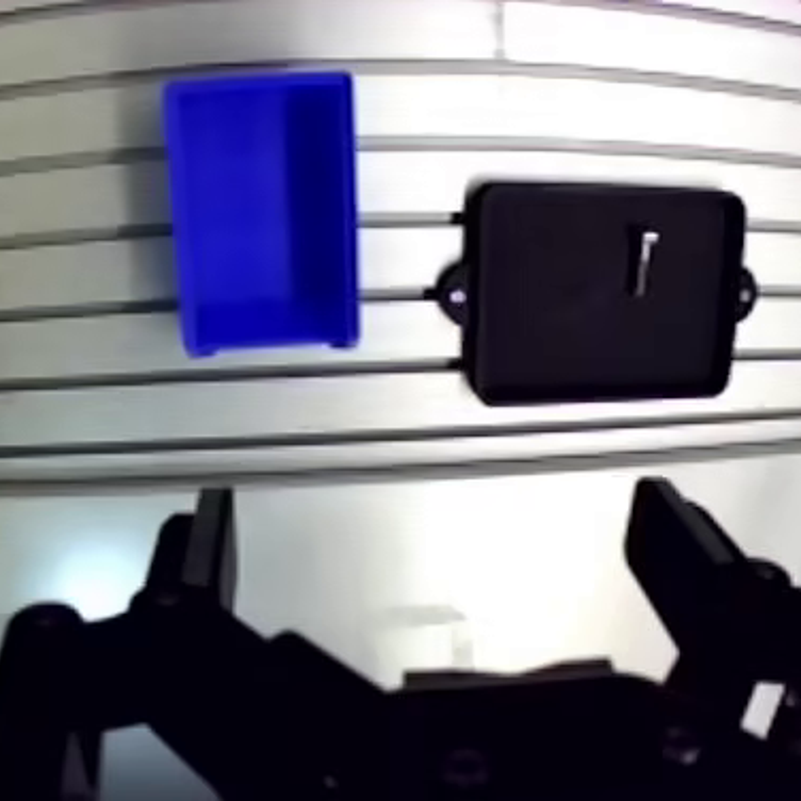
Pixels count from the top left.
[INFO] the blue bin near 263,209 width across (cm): 10.2
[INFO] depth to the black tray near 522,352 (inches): 21.3
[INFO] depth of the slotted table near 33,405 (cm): 55.1
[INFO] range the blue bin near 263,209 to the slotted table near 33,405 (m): 0.208
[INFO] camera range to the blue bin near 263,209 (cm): 50.5
